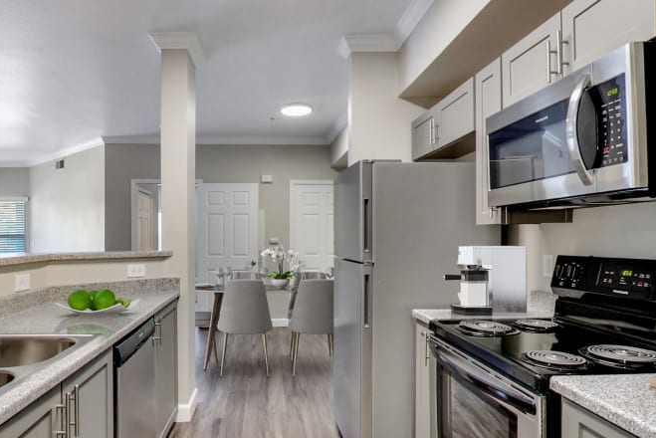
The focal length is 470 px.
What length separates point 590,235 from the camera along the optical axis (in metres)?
2.03

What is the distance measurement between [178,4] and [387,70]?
1403mm

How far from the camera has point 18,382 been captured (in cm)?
108

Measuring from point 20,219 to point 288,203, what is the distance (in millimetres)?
5096

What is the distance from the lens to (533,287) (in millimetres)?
2403

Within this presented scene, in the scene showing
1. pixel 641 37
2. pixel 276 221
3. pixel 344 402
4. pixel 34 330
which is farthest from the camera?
pixel 276 221

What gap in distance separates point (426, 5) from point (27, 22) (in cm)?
247

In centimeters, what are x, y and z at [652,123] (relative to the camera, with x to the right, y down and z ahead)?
(83, -24, 130)

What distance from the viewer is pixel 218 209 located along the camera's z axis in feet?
21.0

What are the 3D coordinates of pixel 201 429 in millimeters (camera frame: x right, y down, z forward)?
(-808, 1340, 2855)

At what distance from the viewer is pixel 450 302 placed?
239 centimetres

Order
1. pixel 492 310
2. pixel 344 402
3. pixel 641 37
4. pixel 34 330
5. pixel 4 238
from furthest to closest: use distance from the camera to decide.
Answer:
pixel 4 238 → pixel 344 402 → pixel 492 310 → pixel 34 330 → pixel 641 37

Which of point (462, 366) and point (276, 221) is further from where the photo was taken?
point (276, 221)

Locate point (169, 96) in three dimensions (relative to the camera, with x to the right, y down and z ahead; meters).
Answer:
(-1.08, -0.83, 3.11)

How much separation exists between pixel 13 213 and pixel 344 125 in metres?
6.30

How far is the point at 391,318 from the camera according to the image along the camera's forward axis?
2.35 m

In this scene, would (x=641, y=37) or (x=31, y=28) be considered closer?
(x=641, y=37)

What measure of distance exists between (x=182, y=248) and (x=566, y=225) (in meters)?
2.23

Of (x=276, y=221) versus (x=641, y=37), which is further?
(x=276, y=221)

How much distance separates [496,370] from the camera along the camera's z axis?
1470 mm

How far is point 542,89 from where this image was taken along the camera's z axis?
170 cm

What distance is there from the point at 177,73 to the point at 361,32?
1.26 meters

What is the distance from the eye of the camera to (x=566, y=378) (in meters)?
1.21
